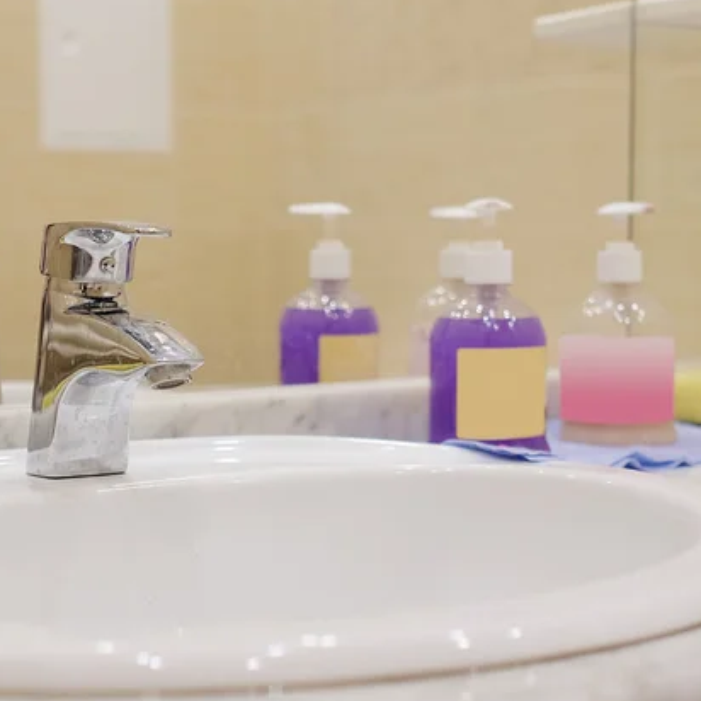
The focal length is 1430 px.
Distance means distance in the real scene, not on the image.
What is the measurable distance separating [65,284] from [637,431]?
1.59 ft

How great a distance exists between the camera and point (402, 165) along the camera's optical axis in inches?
47.0

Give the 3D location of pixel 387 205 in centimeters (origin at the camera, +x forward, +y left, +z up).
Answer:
(118, -3, 12)

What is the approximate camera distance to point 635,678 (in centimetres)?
43

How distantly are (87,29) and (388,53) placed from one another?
0.95 feet

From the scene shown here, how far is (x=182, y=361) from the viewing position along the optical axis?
29.0 inches

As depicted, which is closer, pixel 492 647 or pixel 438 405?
pixel 492 647

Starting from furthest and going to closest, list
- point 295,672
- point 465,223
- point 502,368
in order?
point 465,223 > point 502,368 > point 295,672

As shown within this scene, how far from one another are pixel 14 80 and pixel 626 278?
19.0 inches

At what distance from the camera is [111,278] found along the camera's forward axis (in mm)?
754

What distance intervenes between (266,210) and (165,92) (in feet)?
0.37

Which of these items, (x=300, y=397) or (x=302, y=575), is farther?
(x=300, y=397)

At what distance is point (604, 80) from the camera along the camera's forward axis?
1395mm

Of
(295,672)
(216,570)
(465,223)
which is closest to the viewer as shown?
(295,672)

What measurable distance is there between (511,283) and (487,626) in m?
0.61

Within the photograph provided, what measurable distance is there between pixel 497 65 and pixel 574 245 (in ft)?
0.58

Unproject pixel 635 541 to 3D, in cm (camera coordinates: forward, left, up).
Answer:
(72, -14, -10)

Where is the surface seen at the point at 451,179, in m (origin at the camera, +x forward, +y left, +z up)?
(1.24, -0.09, 0.15)

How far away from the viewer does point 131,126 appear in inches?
39.5

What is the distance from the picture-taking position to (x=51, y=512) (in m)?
0.72

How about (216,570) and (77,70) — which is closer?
(216,570)

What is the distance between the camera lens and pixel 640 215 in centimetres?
141

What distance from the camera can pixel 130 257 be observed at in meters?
0.76
